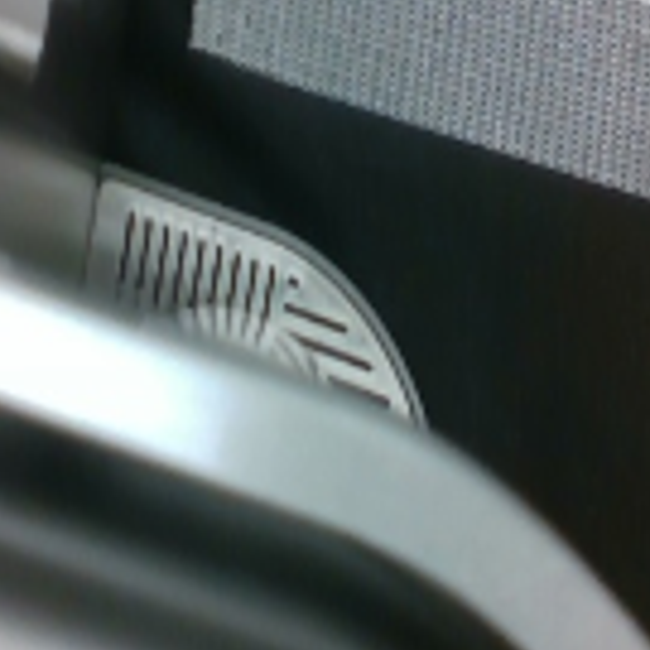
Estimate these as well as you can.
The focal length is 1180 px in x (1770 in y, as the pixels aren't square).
Q: So how far away from us is the surface at [556, 551] in this picture, in mm? Roughly is fine. Tell me briefly.
A: Close to 104 mm.
Q: I'd like to know the distance between the surface at [238, 50] and the surface at [556, 551]. (in mm) Roughly is fine. Tell me briefly.
A: About 297 mm apart.
Q: Is the surface at [142, 50] more than 200 mm from where the picture was taken?
A: Yes
